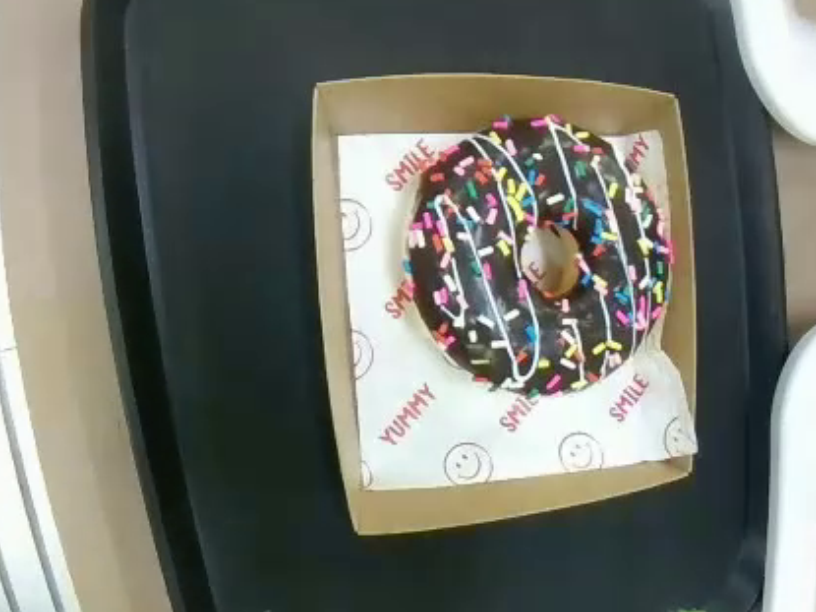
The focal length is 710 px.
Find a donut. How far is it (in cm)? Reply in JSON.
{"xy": [525, 176], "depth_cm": 21.6}
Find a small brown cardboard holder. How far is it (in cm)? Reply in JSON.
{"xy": [390, 103], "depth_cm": 22.1}
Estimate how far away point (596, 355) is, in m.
0.23
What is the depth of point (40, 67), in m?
0.20
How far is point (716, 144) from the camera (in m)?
0.28
